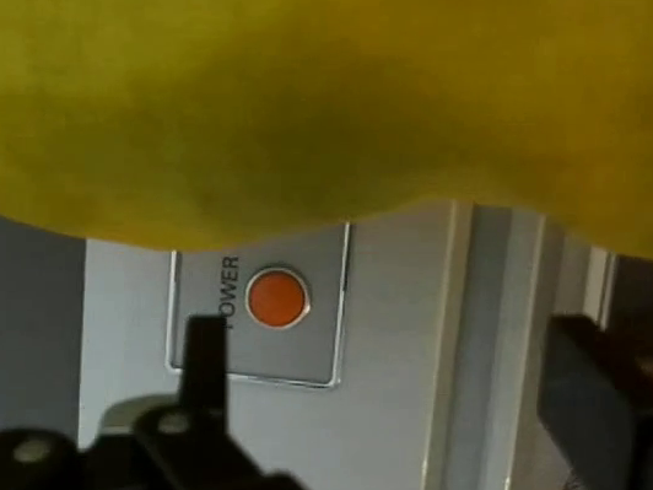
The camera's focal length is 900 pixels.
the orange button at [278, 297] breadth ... 1.7cm
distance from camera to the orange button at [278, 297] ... 24.4cm
